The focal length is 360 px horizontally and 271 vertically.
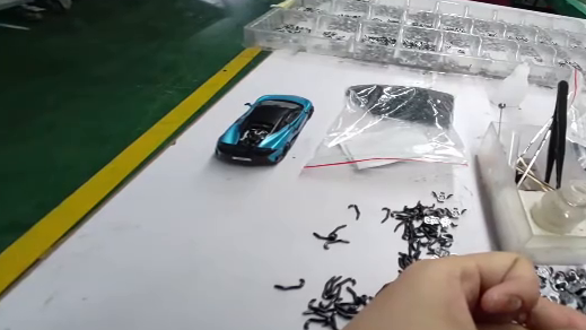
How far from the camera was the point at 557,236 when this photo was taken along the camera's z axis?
18.4 cm

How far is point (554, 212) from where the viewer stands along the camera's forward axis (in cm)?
18.3

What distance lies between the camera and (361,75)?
15.55 inches

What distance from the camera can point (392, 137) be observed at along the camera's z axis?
29.5 cm

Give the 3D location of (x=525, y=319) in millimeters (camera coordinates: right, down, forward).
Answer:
(90, 84, 136)

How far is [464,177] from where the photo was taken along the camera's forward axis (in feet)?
0.862

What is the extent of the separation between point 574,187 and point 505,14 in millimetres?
553

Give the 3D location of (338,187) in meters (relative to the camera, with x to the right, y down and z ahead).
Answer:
(0.032, 0.021, 0.266)

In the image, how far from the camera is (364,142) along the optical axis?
0.965 ft

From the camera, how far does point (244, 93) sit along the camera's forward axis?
0.361 meters

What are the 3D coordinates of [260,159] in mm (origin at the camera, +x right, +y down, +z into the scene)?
(-20, -6, 282)

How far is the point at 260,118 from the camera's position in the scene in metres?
0.305

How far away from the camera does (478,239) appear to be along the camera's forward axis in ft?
0.729
